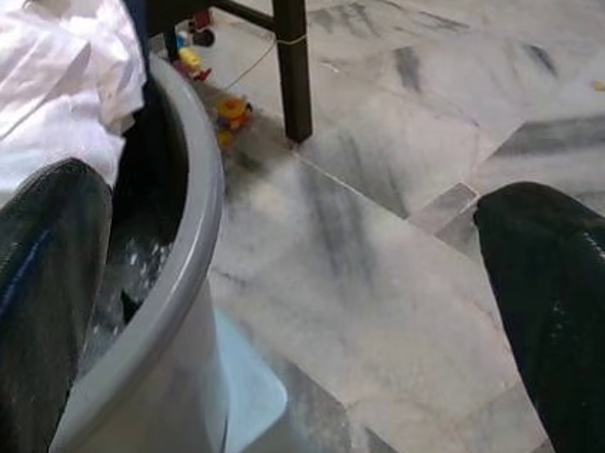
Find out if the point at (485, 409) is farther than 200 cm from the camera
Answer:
No
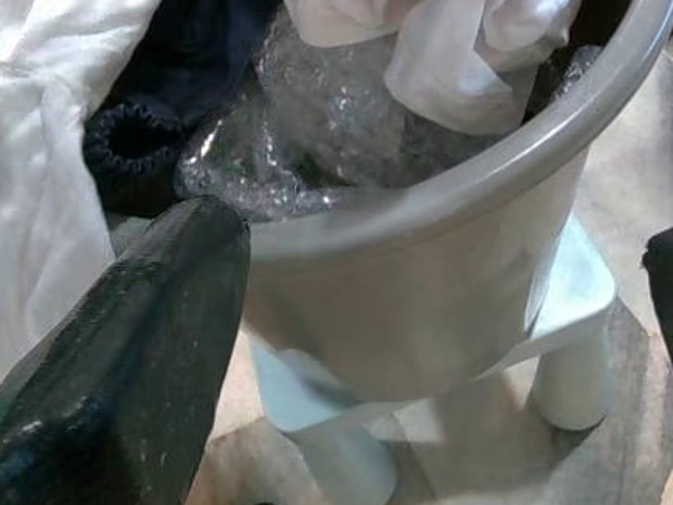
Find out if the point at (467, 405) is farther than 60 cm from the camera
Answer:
Yes
